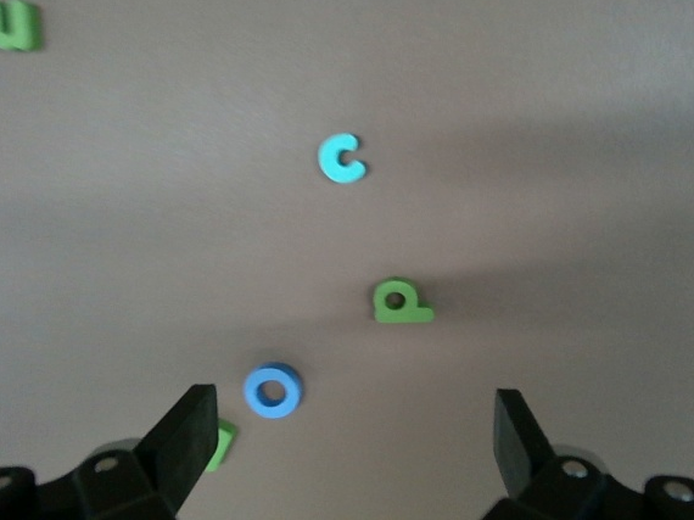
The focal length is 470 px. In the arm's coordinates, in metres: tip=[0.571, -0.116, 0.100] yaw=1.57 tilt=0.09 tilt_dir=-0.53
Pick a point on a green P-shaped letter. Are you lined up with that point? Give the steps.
Green P-shaped letter: pixel (389, 312)
Going straight down, the gripper lands at: (375, 314)
Error right in the image ≈ 0.007 m
Error up in the image ≈ 0.002 m
Image right, in the arm's axes = (cos(yaw), sin(yaw)) = (cos(1.57), sin(1.57)) = (0.001, 1.000)
Image up, in the arm's axes = (-sin(yaw), cos(yaw)) = (-1.000, 0.001)
Move = error right · image right + error up · image up = 0.007 · (0.001, 1.000) + 0.002 · (-1.000, 0.001) = (-0.002, 0.007) m
New position = tip + move = (0.571, -0.116) + (-0.002, 0.007) = (0.569, -0.109) m
Distance to move = √((-0.002)² + 0.007²) = 0.007 m
Lined up (within 0.02 m)? 0.007 < 0.02, so yes
